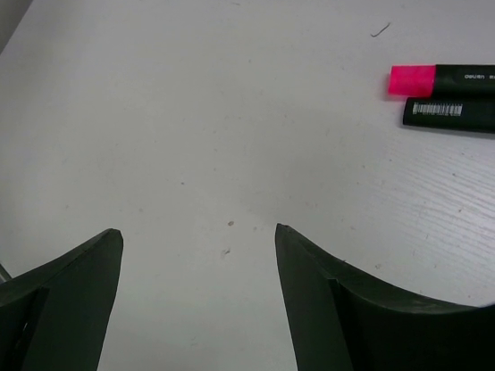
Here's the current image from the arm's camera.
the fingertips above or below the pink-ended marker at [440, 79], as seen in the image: Below.
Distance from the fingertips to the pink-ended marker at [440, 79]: 0.241 m.
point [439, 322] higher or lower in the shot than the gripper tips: Lower.
